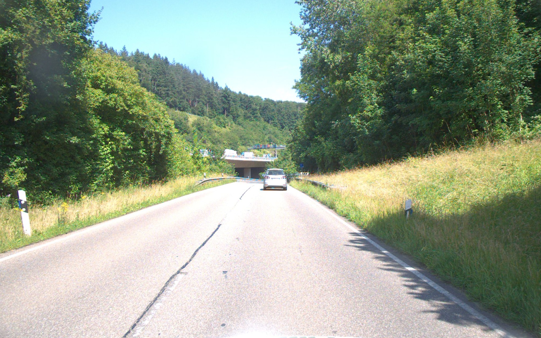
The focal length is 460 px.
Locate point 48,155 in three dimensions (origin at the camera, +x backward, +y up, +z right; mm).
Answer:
(-15707, 421, -7572)

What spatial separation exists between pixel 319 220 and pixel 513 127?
15181 millimetres

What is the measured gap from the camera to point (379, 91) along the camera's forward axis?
38566 millimetres

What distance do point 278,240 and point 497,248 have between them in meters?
4.86

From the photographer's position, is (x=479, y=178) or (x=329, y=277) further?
(x=479, y=178)

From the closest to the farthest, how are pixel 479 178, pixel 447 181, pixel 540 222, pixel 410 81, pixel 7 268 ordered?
pixel 7 268 < pixel 540 222 < pixel 479 178 < pixel 447 181 < pixel 410 81

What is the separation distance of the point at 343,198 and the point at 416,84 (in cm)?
1634

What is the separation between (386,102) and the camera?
3655 centimetres

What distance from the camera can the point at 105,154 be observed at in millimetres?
19239

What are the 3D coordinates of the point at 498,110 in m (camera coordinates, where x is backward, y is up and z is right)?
(-24.26, 2.95, 12.13)

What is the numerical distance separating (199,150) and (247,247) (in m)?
54.6

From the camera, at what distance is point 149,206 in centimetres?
1821

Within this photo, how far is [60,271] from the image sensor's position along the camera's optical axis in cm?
690

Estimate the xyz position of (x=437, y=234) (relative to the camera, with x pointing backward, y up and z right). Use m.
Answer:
(-7.63, -1.05, 2.79)

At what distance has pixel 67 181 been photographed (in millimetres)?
16148

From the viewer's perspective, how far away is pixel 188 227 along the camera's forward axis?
11777 millimetres

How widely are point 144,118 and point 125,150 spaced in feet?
7.11

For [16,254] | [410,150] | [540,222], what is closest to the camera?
[16,254]

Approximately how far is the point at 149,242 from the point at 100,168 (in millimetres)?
11087

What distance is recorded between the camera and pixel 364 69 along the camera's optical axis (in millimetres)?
37204

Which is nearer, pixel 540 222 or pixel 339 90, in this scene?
pixel 540 222

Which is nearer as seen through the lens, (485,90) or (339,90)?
(485,90)

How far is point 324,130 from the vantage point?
199ft
